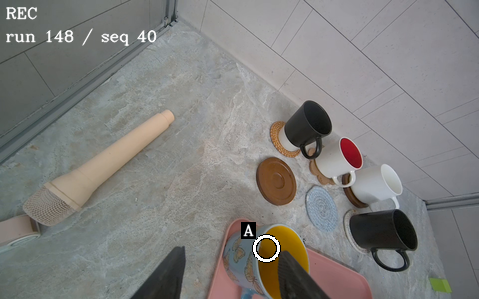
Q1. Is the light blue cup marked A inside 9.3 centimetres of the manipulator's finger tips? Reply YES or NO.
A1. NO.

